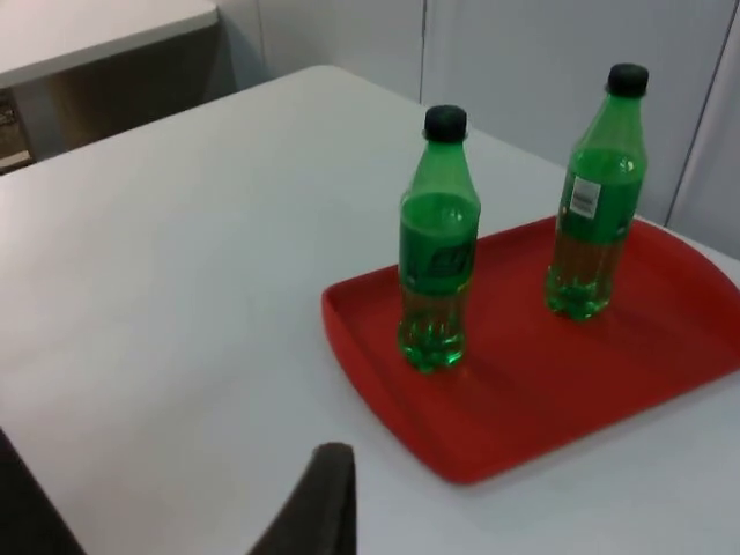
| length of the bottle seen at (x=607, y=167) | 0.236 metres |
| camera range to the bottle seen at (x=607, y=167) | 0.572 metres |
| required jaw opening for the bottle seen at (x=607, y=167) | 0.061 metres |
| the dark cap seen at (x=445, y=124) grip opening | 0.029 metres |
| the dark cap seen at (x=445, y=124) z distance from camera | 0.489 metres |
